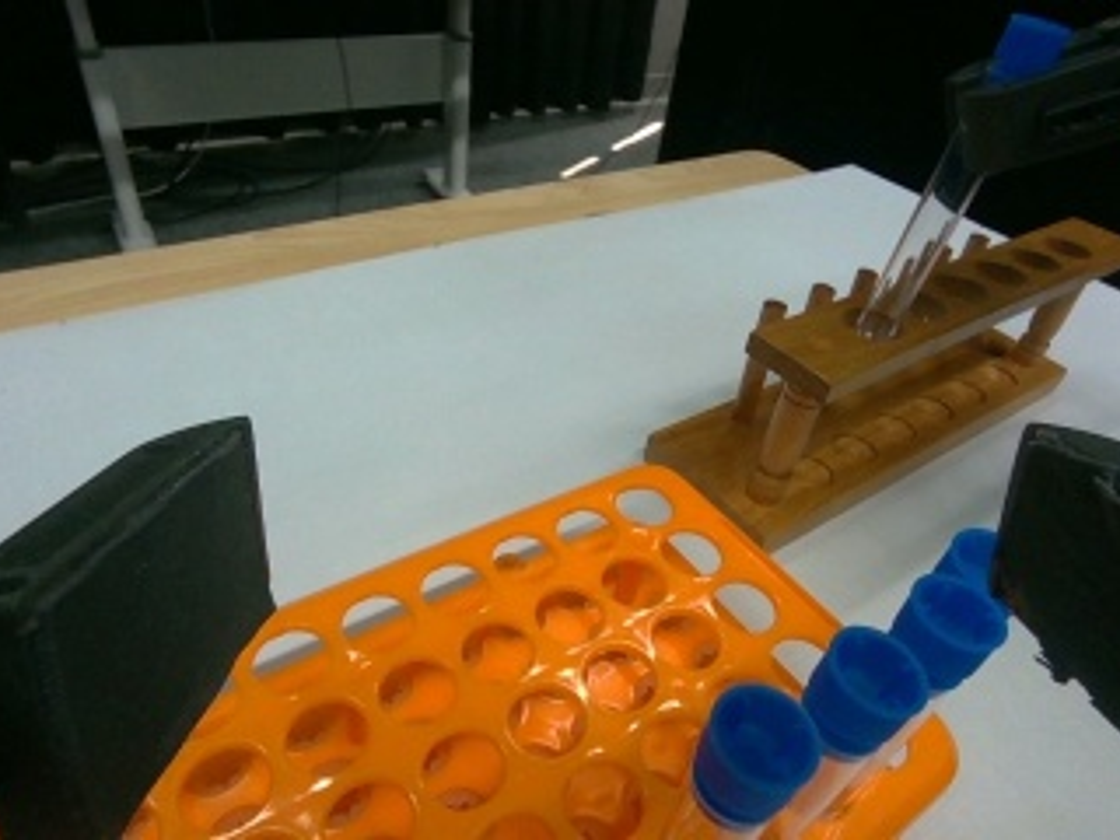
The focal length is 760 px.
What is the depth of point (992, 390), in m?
0.376
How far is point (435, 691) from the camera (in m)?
0.189
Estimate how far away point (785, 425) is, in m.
0.272
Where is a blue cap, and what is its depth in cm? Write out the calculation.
Location: (754, 768)
Edges: (705, 733), (802, 781)
Size in the image = √((802 − 705)² + (781 − 733)²) = 108 px
Actual size ≈ 1.5 cm
Depth = focal length × actual size / size in the image = 760 × 1.5 / 108 = 10.6 cm
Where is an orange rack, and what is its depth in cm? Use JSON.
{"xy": [467, 698], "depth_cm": 18.2}
